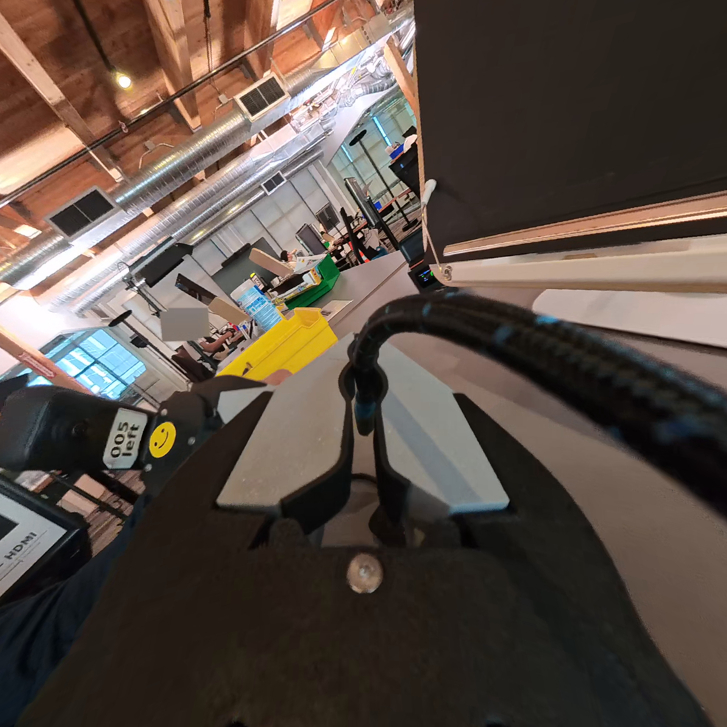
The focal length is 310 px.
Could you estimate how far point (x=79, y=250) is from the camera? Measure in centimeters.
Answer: 375 cm.
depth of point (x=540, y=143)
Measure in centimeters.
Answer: 17 cm.
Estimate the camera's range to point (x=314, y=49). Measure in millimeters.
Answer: 4853 mm.
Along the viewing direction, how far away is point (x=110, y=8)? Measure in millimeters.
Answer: 2658 mm.
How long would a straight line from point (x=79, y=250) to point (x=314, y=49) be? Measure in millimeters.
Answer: 4640 mm.
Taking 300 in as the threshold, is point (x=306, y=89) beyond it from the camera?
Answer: No.
